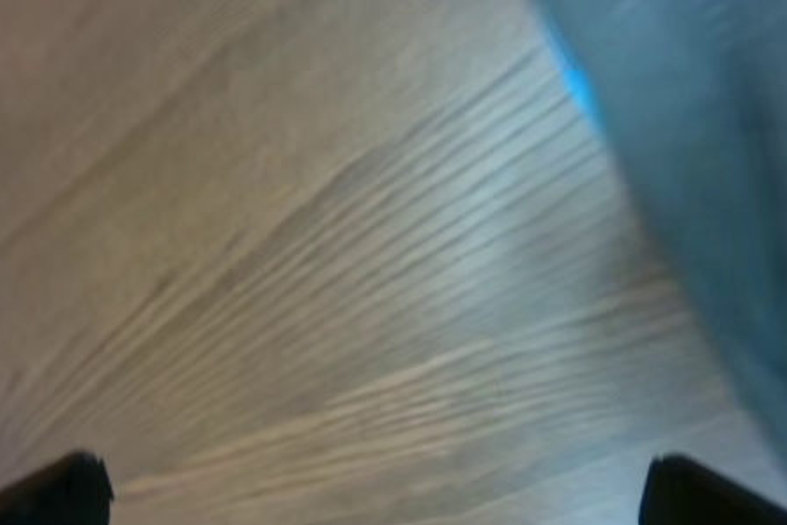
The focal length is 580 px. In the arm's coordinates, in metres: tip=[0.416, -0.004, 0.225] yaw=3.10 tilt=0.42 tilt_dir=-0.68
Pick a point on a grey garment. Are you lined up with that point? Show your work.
Grey garment: pixel (763, 60)
Going straight down, the gripper lands at: (519, 268)
Offset right in the image ~ 0.084 m
Offset up in the image ~ 0.089 m
Image right, in the arm's axes = (cos(yaw), sin(yaw)) = (cos(3.10), sin(3.10)) = (-0.999, 0.042)
Image up, in the arm's axes = (-sin(yaw), cos(yaw)) = (-0.042, -0.999)
Move = offset right * image right + offset up * image up = 0.084 * (-0.999, 0.042) + 0.089 * (-0.042, -0.999) = (-0.088, -0.085) m
Target = tip + move = (0.416, -0.004) + (-0.088, -0.085) = (0.328, -0.089) m
Distance to move = sqrt((-0.088)**2 + (-0.085)**2) = 0.122 m
Lined up (within 0.02 m)? 0.122 >= 0.02, so no
